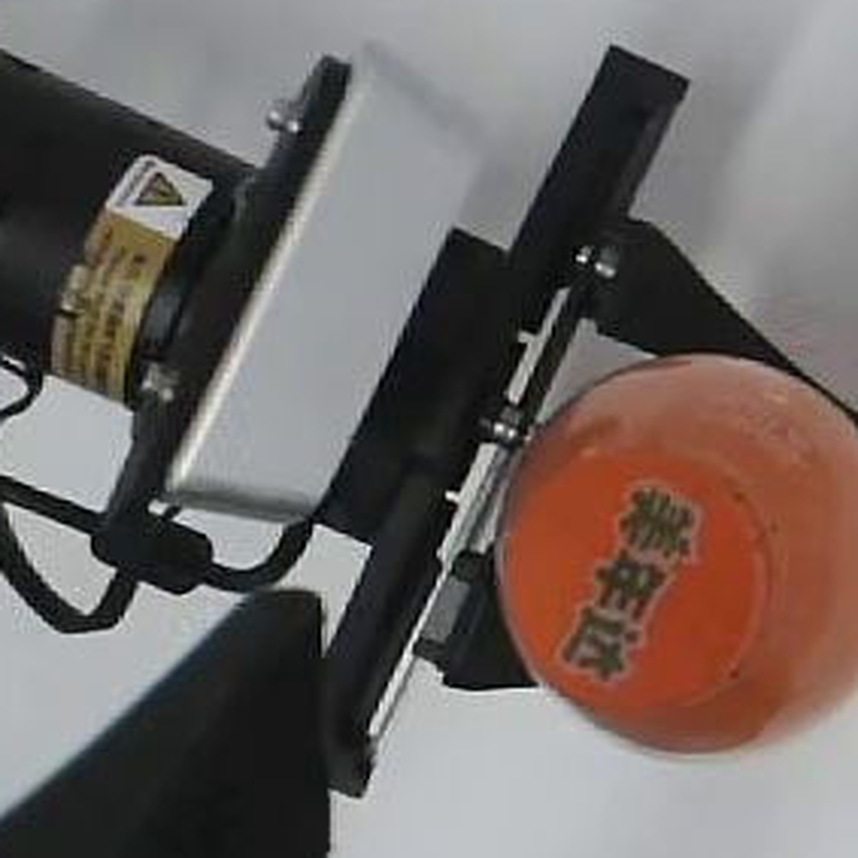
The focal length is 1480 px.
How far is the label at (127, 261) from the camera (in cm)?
29.5
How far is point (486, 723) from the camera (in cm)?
41.1
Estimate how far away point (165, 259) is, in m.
0.283
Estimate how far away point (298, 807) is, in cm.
11.0
